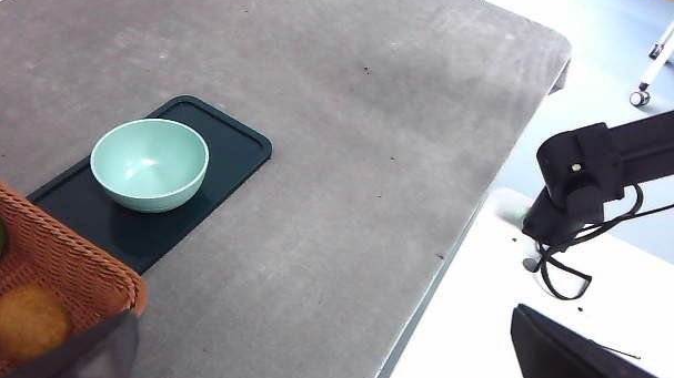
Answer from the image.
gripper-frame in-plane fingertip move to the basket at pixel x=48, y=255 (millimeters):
left by 266 and down by 147
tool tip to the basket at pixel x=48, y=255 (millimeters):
446
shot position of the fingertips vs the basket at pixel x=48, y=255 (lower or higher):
lower
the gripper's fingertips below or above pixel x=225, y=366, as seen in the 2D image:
above
